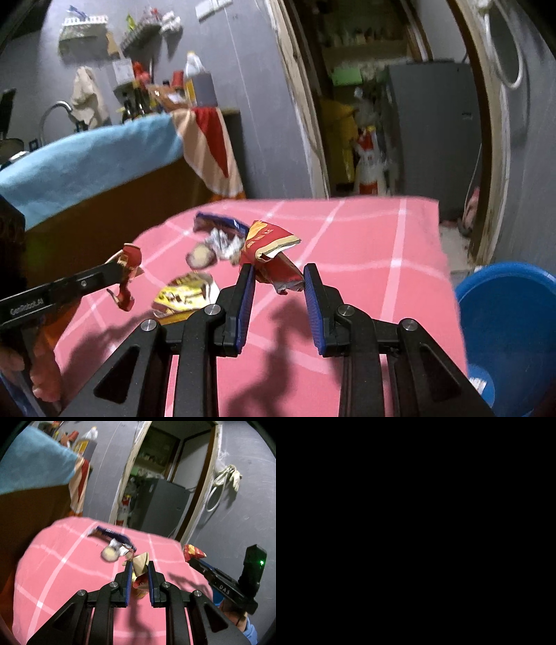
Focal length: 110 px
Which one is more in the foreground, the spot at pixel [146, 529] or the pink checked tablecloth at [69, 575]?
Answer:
pink checked tablecloth at [69, 575]
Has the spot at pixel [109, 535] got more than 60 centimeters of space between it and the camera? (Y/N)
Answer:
N
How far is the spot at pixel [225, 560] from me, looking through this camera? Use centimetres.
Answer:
61.2
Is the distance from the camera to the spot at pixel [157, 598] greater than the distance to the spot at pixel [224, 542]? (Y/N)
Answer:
N
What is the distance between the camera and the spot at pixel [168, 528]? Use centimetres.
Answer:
129.9
